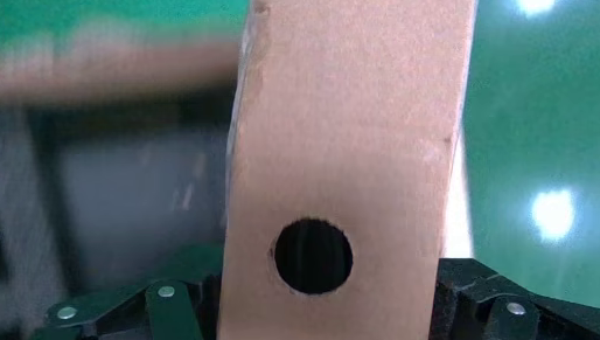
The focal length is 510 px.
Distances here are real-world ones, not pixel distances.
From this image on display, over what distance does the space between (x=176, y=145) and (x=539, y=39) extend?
1.556 feet

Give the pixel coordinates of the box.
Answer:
(351, 95)

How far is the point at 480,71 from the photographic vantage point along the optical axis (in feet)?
2.143

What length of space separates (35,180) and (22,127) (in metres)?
0.047

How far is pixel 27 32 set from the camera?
1.646 feet

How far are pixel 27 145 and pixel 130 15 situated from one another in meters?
0.173

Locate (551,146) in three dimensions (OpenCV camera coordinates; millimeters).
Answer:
(330, -29, 687)

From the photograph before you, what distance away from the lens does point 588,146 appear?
2.309 feet

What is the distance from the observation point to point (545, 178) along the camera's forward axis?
690mm

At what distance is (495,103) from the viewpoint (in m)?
0.667

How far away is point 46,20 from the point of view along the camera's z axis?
506 millimetres

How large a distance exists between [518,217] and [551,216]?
0.051 meters

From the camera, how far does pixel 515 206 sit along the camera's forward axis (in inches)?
26.90

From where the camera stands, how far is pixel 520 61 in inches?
26.50

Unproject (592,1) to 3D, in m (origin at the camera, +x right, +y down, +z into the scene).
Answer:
(0.378, -0.216, 0.693)
